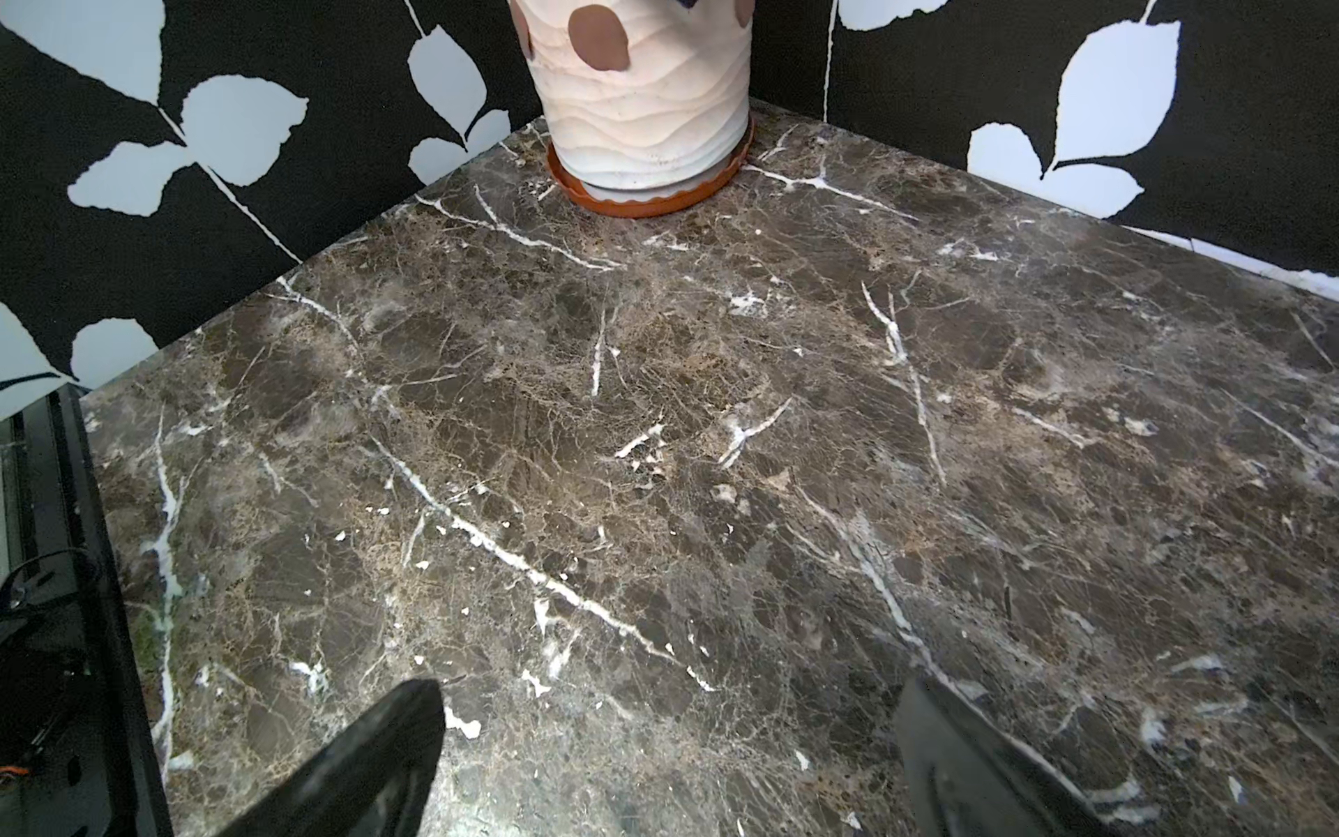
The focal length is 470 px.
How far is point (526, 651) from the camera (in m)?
0.269
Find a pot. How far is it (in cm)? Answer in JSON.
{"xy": [637, 108], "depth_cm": 37.0}
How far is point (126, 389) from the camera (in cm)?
42.7
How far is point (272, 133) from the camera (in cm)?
45.1
